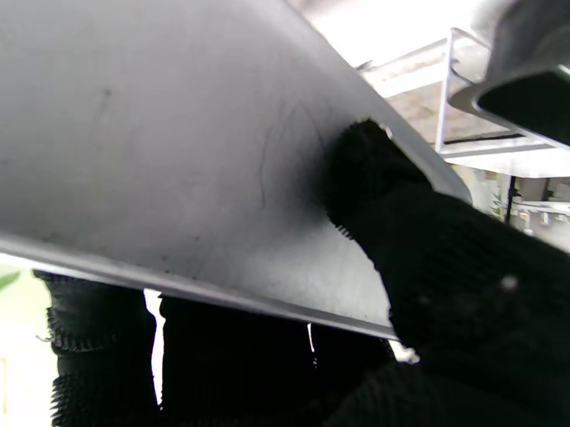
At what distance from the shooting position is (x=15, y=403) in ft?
1.766

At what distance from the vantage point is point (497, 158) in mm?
729

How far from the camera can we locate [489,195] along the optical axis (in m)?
1.478

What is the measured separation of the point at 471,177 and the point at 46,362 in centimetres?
157.1

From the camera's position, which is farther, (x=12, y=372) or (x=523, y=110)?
(x=12, y=372)

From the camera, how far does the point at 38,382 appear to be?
0.557 metres

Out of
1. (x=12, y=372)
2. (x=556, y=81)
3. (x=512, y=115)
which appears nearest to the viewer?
(x=512, y=115)

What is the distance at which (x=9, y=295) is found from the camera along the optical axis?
0.542 metres

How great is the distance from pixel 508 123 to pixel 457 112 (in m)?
0.191

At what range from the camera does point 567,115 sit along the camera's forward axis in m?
0.316

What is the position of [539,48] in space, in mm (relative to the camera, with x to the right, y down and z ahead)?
(123, -80, 160)

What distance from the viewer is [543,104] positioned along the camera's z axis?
0.293 meters

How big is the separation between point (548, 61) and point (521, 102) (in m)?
0.132

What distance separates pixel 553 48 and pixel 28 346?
2.519ft

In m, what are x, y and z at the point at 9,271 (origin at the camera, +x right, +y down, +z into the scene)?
(-0.482, 0.101, 0.547)

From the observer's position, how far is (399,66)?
0.296 meters

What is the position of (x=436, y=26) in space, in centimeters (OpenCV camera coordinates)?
(10.8, -13.4, 23.7)

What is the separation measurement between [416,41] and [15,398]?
2.570 ft

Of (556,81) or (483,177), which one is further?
(483,177)

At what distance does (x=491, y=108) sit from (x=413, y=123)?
26.3cm

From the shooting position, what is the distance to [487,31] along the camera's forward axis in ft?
0.779

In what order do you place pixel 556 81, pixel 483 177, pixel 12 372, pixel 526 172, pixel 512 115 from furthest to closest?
1. pixel 483 177
2. pixel 526 172
3. pixel 12 372
4. pixel 556 81
5. pixel 512 115
